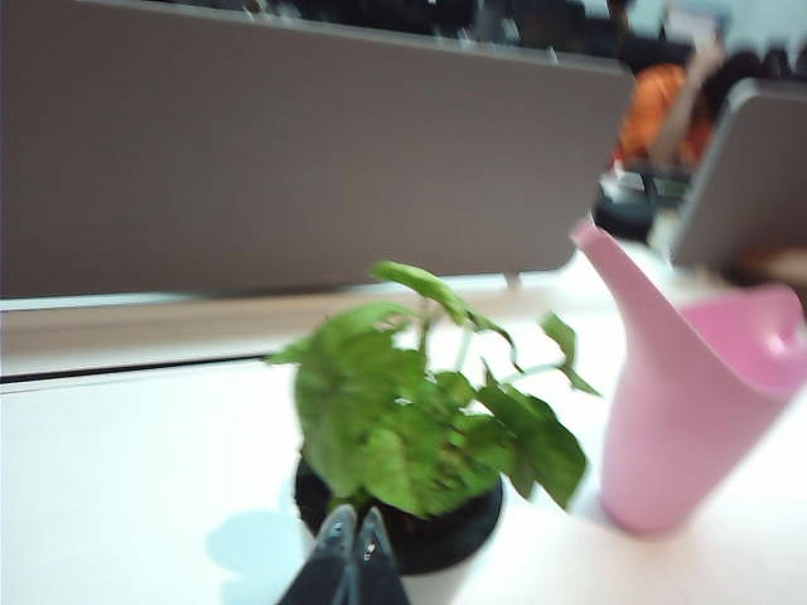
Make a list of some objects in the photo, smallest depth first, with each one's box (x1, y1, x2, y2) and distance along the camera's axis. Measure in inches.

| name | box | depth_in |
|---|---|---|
| green potted plant | [267, 261, 596, 573] | 11.2 |
| pink watering can | [571, 221, 807, 533] | 15.8 |
| gray desk divider panel | [3, 0, 632, 299] | 23.7 |
| gray desk divider panel | [672, 81, 807, 270] | 37.9 |

